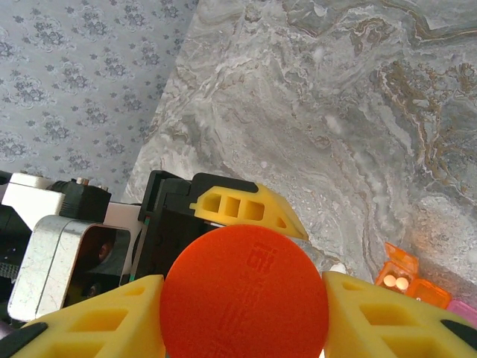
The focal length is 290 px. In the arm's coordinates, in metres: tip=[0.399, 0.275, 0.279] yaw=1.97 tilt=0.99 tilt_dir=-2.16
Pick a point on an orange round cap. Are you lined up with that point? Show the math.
Orange round cap: at (244, 294)
Where the gripper would land, going straight down: (242, 289)
Gap right in the image ≈ 0.009 m
Gap up in the image ≈ -0.001 m
Image right, in the arm's axes = (cos(yaw), sin(yaw)) = (cos(1.97), sin(1.97)) = (-0.389, 0.921)
Image up, in the arm's axes = (-sin(yaw), cos(yaw)) = (-0.921, -0.389)
Move = gap right × image right + gap up × image up = 0.009 × (-0.389, 0.921) + (-0.001) × (-0.921, -0.389) = (-0.003, 0.009) m
New position = tip + move = (0.399, 0.275) + (-0.003, 0.009) = (0.396, 0.284) m
Length of the move = √((-0.003)² + 0.009²) = 0.009 m
Lined up (within 0.02 m)? 0.009 < 0.02, so yes
